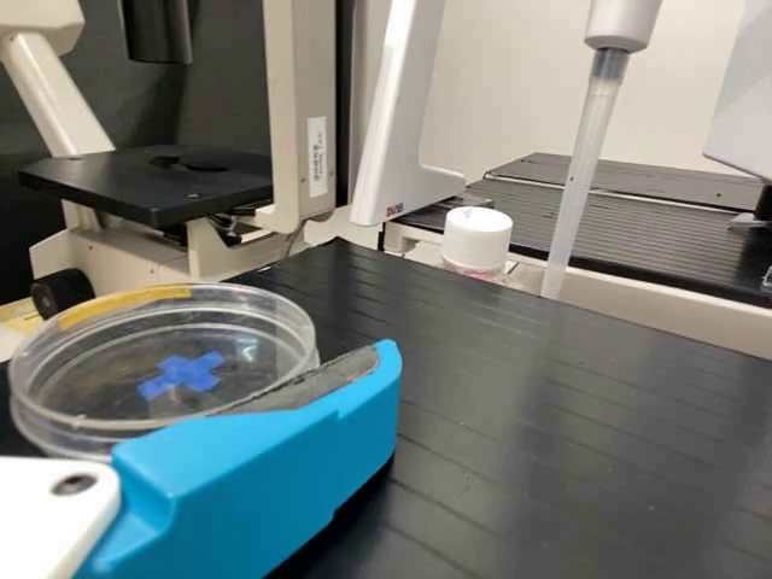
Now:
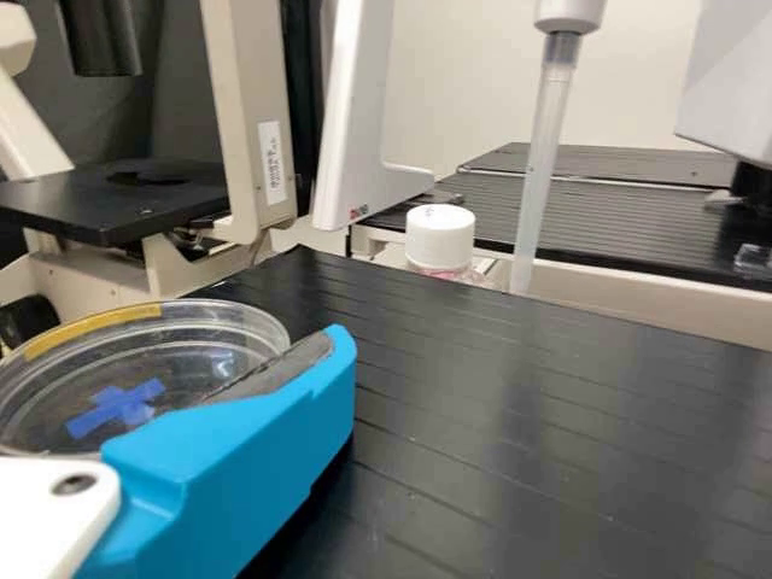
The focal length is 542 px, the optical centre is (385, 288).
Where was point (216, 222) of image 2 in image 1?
[258, 210]
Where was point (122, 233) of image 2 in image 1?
[169, 214]
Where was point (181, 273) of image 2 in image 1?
[220, 257]
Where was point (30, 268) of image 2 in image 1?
[69, 242]
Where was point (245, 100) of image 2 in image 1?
[297, 95]
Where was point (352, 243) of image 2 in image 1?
[385, 239]
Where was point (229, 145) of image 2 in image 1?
[278, 137]
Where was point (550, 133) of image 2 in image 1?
[592, 147]
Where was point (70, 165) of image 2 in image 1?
[111, 147]
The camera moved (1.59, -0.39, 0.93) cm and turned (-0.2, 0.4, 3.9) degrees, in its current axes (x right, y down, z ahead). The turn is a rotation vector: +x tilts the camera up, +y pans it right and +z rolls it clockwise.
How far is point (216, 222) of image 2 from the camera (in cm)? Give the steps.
In image 1: (258, 210)
Lens distortion: small
Without the rotation = (258, 210) rotated by (0.2, -0.4, -3.9) degrees = (249, 217)
Parallax in x = 249 - 216 = 33 px
Pixels from centre = 249 - 385 = -136 px
Depth = (focal length * move right - pixels from centre * move ahead) / parallax = (542 * 1.59 - (-136) * 0.93) / 33 = (861.78 - (-126.48)) / 33 = 988.26 / 33 = 29.9 cm
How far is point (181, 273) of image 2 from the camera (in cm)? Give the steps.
In image 1: (220, 257)
Lens distortion: small
Without the rotation = (220, 257) rotated by (0.2, -0.4, -3.9) degrees = (214, 266)
Parallax in x = 214 - 181 = 33 px
Pixels from centre = 214 - 385 = -171 px
Depth = (focal length * move right - pixels from centre * move ahead) / parallax = (542 * 1.59 - (-171) * 0.93) / 33 = (861.78 - (-159.03)) / 33 = 1020.81 / 33 = 30.9 cm
